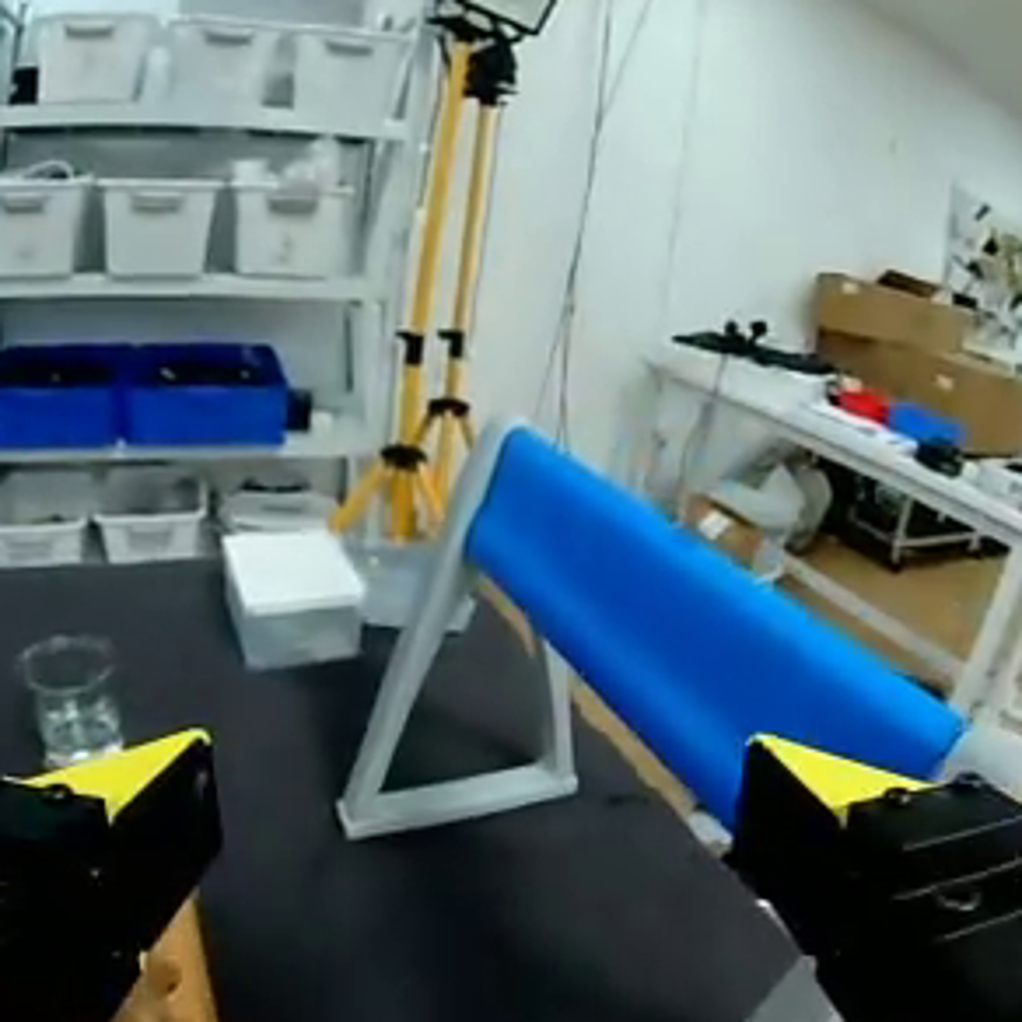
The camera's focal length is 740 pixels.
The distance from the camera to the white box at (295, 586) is 60 cm.
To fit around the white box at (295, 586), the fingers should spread 11 cm.
